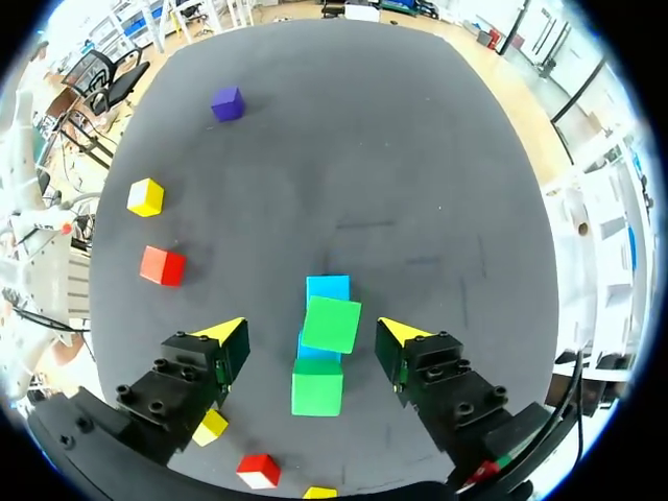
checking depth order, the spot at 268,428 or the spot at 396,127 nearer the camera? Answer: the spot at 268,428
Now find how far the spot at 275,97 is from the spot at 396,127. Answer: about 14.9 cm
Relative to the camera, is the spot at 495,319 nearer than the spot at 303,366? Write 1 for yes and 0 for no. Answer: 0
